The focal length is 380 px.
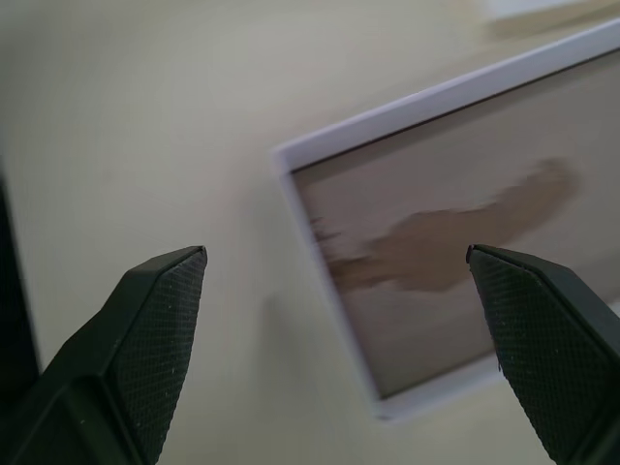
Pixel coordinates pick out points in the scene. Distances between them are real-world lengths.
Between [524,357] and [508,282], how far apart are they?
1.6 centimetres

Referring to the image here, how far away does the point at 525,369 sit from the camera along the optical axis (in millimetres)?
76

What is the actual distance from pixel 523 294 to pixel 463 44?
5.04 inches

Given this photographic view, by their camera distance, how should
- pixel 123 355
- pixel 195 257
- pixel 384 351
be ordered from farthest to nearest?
pixel 384 351
pixel 195 257
pixel 123 355

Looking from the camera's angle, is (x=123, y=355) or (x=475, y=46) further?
(x=475, y=46)

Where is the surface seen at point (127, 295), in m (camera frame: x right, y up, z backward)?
(-0.032, -0.011, -0.068)

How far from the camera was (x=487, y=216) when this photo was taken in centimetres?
14.6

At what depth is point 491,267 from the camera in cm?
9.1

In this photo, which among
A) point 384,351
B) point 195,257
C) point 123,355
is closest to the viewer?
point 123,355

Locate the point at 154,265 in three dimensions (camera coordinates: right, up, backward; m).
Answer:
(-0.031, -0.007, -0.077)

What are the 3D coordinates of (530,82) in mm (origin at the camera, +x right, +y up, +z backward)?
(95, 63, -159)

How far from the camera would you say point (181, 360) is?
81 mm

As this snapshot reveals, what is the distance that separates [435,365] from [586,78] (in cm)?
13.7

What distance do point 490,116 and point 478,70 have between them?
19mm

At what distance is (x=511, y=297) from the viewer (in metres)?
0.082

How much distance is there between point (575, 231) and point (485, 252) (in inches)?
3.07

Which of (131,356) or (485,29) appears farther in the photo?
(485,29)

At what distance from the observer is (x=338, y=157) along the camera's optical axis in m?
0.149

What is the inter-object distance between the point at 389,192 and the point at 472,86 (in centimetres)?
5.5

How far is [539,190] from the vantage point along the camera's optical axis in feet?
0.491

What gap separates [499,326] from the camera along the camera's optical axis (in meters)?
0.087

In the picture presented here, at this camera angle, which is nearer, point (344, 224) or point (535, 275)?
point (535, 275)

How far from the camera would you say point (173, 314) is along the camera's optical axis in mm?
80
